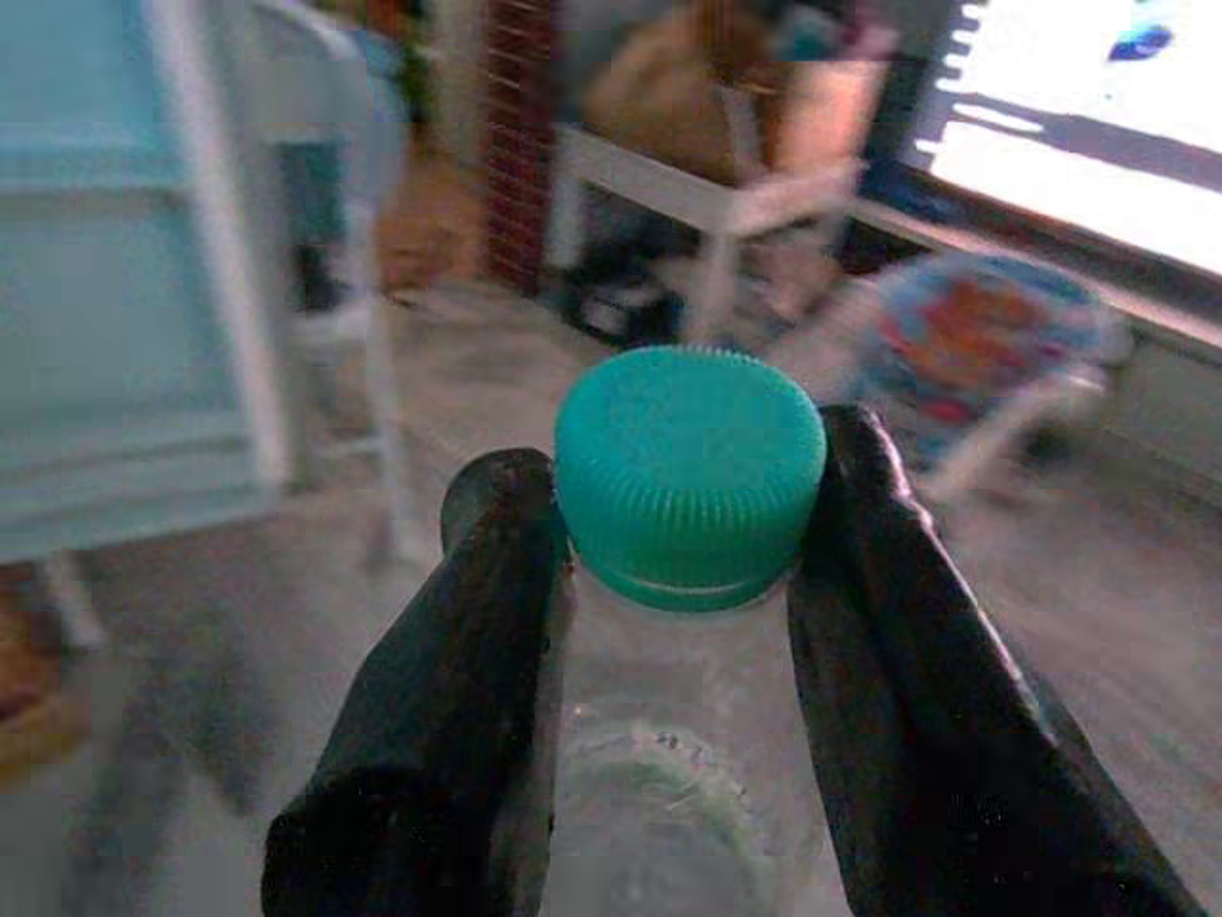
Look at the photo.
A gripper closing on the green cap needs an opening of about 0.027 m.
